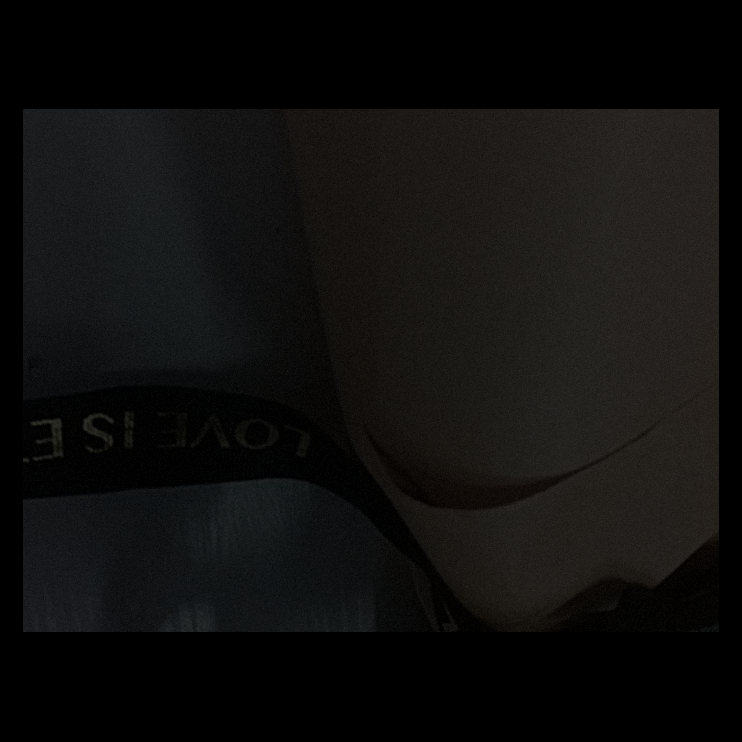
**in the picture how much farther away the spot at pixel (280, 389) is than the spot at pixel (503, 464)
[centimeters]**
Roughly 5.8 centimetres farther from the camera.

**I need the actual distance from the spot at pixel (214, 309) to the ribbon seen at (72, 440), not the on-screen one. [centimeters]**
Just about 4.2 centimetres.

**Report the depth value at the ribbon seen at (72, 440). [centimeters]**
It's 11.0 centimetres away.

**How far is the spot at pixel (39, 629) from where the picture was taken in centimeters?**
About 11.2 centimetres from the camera.

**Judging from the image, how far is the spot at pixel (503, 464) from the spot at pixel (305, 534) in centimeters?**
It's about 7.9 centimetres.

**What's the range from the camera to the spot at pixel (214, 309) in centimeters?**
It's 12.7 centimetres away.

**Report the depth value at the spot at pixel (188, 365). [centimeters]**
About 12.5 centimetres.

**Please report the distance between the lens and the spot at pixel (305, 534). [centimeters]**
14.5 centimetres or so.

